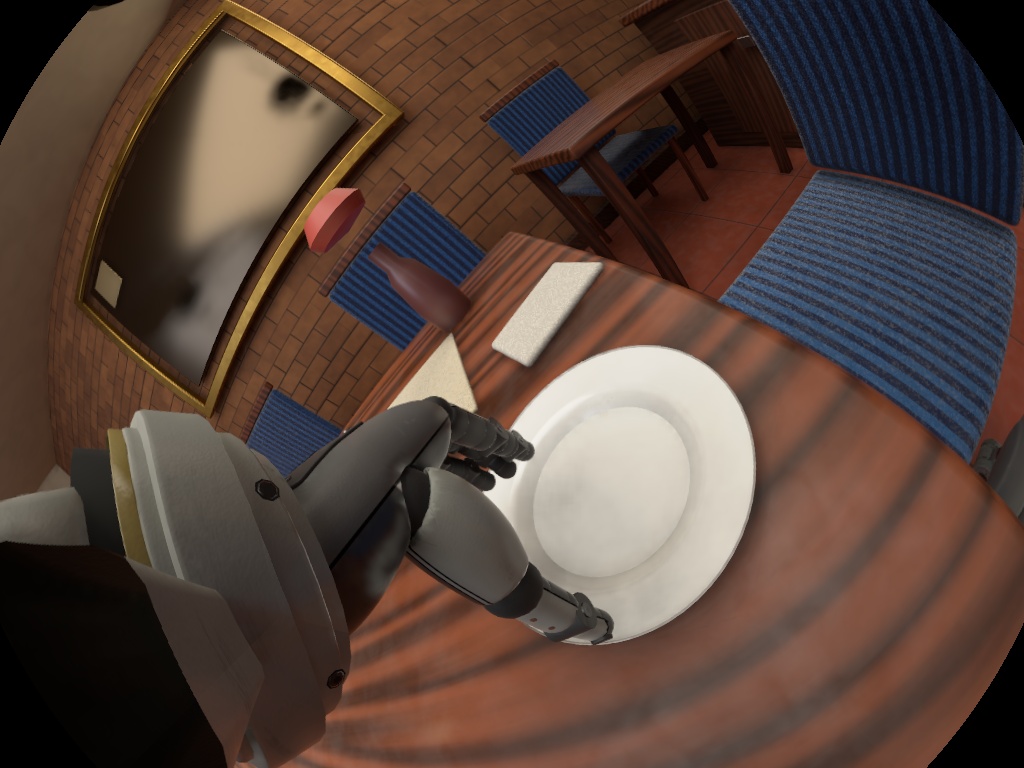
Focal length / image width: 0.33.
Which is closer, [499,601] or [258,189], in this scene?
[499,601]

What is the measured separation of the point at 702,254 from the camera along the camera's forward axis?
49.77 inches

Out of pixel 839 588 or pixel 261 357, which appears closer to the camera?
pixel 839 588

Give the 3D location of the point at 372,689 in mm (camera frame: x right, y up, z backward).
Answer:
(-133, -291, -212)

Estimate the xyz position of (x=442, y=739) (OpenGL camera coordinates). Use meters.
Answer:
(-0.049, -0.251, -0.142)

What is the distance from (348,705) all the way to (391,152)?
2.13 meters

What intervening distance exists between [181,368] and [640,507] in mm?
2740

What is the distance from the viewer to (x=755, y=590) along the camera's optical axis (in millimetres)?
101

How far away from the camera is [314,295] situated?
5.773 ft

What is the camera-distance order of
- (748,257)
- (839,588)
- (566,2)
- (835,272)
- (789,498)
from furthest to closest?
(566,2) → (748,257) → (835,272) → (789,498) → (839,588)

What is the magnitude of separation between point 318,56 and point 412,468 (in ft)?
7.32

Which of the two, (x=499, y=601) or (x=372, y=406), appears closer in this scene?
(x=499, y=601)

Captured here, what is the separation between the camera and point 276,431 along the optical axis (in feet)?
4.81

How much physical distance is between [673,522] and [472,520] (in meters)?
0.12

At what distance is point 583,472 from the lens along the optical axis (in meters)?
0.20

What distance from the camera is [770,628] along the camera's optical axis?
0.09 metres

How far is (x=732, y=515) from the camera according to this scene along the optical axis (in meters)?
0.12

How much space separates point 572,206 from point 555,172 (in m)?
0.34

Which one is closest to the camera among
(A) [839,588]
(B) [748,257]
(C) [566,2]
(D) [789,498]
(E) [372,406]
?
(A) [839,588]

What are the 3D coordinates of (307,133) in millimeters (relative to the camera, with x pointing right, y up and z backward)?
(-1095, 1342, -1240)

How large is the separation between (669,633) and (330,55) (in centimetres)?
243.1

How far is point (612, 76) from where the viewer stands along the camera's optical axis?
1.51m

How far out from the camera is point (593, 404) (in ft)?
0.73
